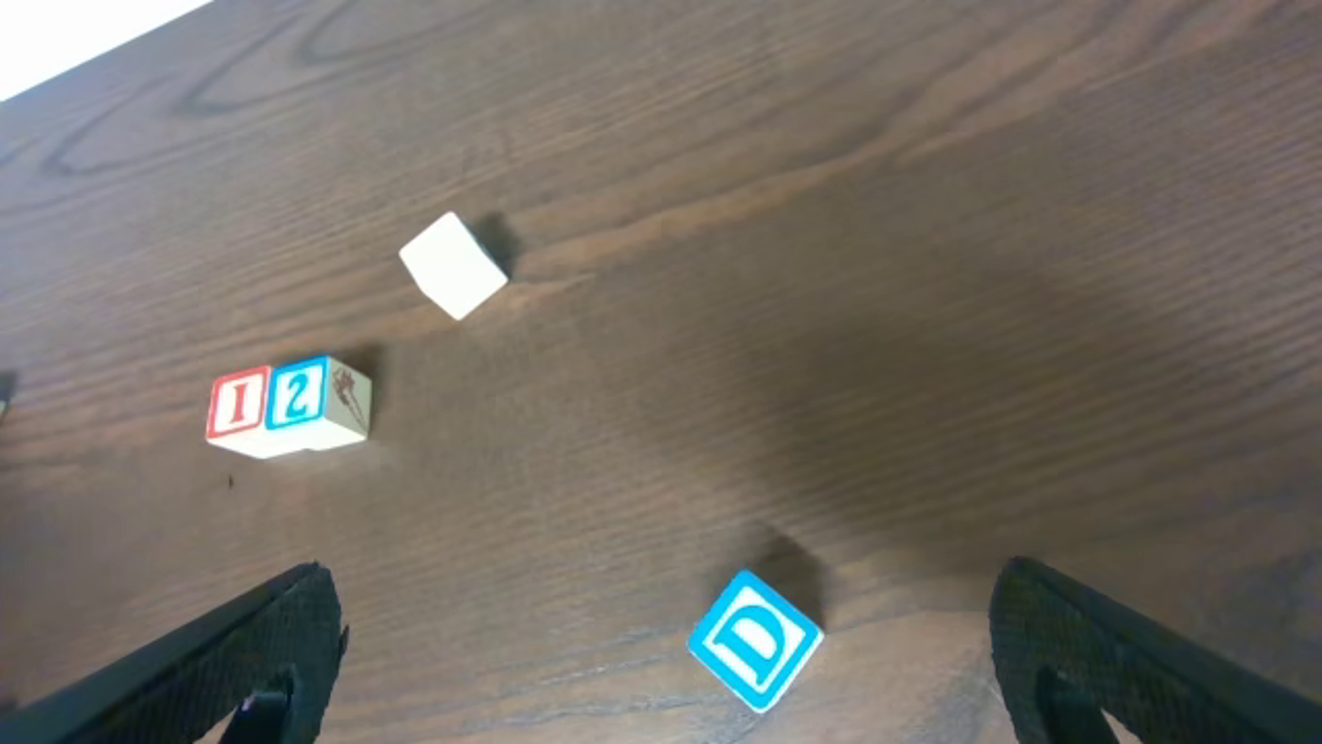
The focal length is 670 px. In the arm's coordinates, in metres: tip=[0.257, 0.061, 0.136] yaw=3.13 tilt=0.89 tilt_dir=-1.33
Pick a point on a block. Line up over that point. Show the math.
Block: pixel (754, 639)
Going straight down, the gripper lands at: (768, 644)
Gap right in the image ≈ -0.004 m
Gap up in the image ≈ 0.001 m
Image right, in the arm's axes = (cos(yaw), sin(yaw)) = (cos(3.13), sin(3.13)) = (-1.000, 0.012)
Image up, in the arm's axes = (-sin(yaw), cos(yaw)) = (-0.012, -1.000)
Move = gap right × image right + gap up × image up = -0.004 × (-1.000, 0.012) + 0.001 × (-0.012, -1.000) = (0.004, -0.001) m
New position = tip + move = (0.257, 0.061) + (0.004, -0.001) = (0.261, 0.060) m
Length of the move = √(0.004² + (-0.001)²) = 0.004 m
Lined up already (within 0.02 m)? 0.004 < 0.02, so yes
